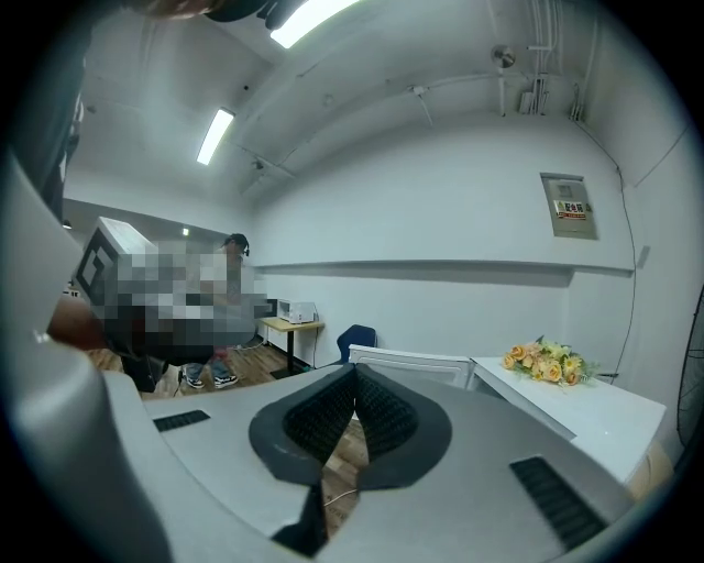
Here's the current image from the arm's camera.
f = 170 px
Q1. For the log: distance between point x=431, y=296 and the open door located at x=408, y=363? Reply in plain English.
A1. My estimate is 1.07 m.

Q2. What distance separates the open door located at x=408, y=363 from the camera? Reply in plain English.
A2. The open door located at x=408, y=363 sits about 0.42 m away.

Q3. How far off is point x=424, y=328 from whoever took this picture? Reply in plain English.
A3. 1.37 m or so.

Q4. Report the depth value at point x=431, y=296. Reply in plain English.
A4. Approximately 1.36 m.

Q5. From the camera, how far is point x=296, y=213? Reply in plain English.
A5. About 2.38 m.

